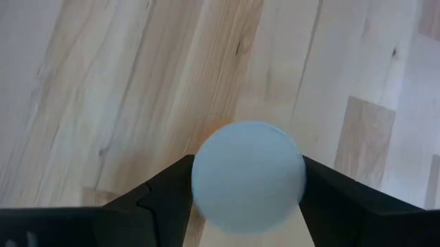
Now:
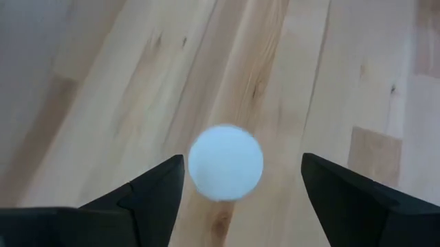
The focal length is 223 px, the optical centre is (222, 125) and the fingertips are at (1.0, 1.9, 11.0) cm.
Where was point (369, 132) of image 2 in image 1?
[365, 102]
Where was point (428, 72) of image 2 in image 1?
[431, 33]
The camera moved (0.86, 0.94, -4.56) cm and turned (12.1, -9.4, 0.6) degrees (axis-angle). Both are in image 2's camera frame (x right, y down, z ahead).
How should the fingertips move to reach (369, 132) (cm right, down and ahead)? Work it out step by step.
Match in image 1: (365, 102)
Lens distortion: small
Without the rotation = (365, 102) rotated by (-12.1, 9.4, -0.6) degrees = (423, 148)
Disparity in x = 423 - 369 = 54 px
Pixels from centre = 423 - 222 = 201 px
Depth = (focal length · move right - pixels from centre · move ahead) / disparity = (223 · 0.86 - 201 · (-4.56)) / 54 = (191.78 - (-916.56)) / 54 = 1108.34 / 54 = 20.5 cm
Right of the camera = (x - centre x) · depth / focal length = (369 - 222) · 20.5 / 223 = 13.5 cm
Down from the camera = (y - centre y) · depth / focal length = (132 - 125) · 20.5 / 223 = 0.6 cm
From the fingertips = (right, down, depth) - fingertips = (13.5, 0.6, 20.5) - (1.0, 1.9, 11.0) = (12.5, -1.3, 9.5) cm
Is that point where the fingertips would close? no
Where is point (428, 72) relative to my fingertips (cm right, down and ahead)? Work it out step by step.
Match in image 1: (431, 33)
Lens distortion: small
Without the rotation = (431, 33) rotated by (-12.1, 9.4, -0.6) degrees = (492, 70)
Disparity in x = 492 - 428 = 64 px
Pixels from centre = 492 - 222 = 270 px
Depth = (focal length · move right - pixels from centre · move ahead) / disparity = (223 · 0.86 - 270 · (-4.56)) / 64 = (191.78 - (-1231.2)) / 64 = 1422.98 / 64 = 22.2 cm
Right of the camera ≈ 20.8 cm
Down from the camera ≈ -5.4 cm
From the fingertips = (right, down, depth) - fingertips = (20.8, -5.4, 22.2) - (1.0, 1.9, 11.0) = (19.8, -7.3, 11.2) cm
Is that point where the fingertips would close? no
